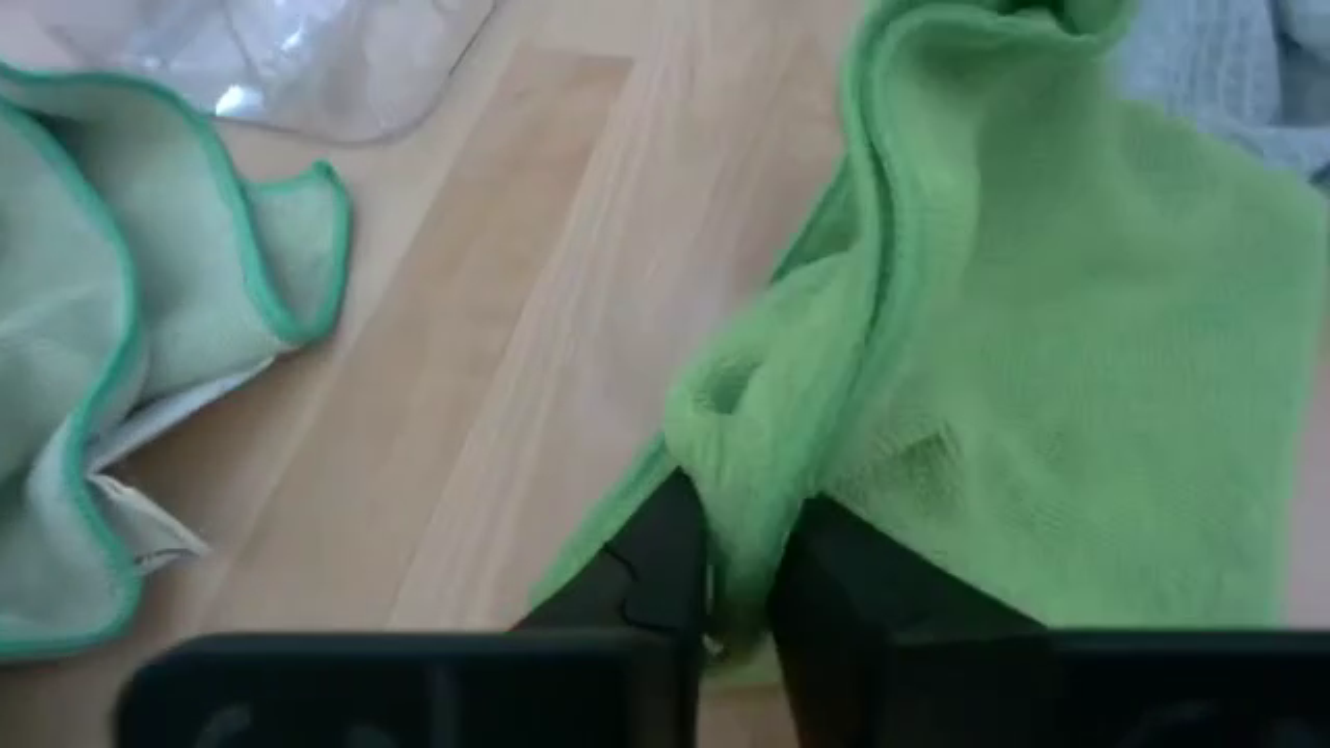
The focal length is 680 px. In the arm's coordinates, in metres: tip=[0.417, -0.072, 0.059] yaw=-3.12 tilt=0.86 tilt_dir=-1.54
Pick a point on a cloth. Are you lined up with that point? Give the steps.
Cloth: at (173, 262)
Spot straight below the gripper: (732, 497)
Error right in the picture: about -0.164 m
Error up in the picture: about 0.096 m
Picture right, in the arm's axes = (cos(yaw), sin(yaw)) = (cos(-3.12), sin(-3.12)) = (-1.000, -0.022)
Picture up, in the arm's axes = (-sin(yaw), cos(yaw)) = (0.022, -1.000)
Move = error right * picture right + error up * picture up = -0.164 * (-1.000, -0.022) + 0.096 * (0.022, -1.000) = (0.166, -0.092) m
New position = tip + move = (0.417, -0.072) + (0.166, -0.092) = (0.583, -0.164) m
Length of the move = sqrt(0.166^2 + (-0.092)^2) = 0.190 m
Lined up (within 0.02 m)? 0.190 >= 0.02, so no
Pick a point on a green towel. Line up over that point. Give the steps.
Green towel: at (1013, 362)
Spot straight below the gripper: (732, 497)
Error right in the picture: about 0.073 m
Error up in the picture: about 0.047 m
Picture right, in the arm's axes = (cos(yaw), sin(yaw)) = (cos(-3.12), sin(-3.12)) = (-1.000, -0.022)
Picture up, in the arm's axes = (-sin(yaw), cos(yaw)) = (0.022, -1.000)
Move = error right * picture right + error up * picture up = 0.073 * (-1.000, -0.022) + 0.047 * (0.022, -1.000) = (-0.072, -0.049) m
New position = tip + move = (0.417, -0.072) + (-0.072, -0.049) = (0.345, -0.121) m
Length of the move = sqrt((-0.072)^2 + (-0.049)^2) = 0.087 m
Lined up before the move (within 0.02 m)? 0.087 >= 0.02, so no
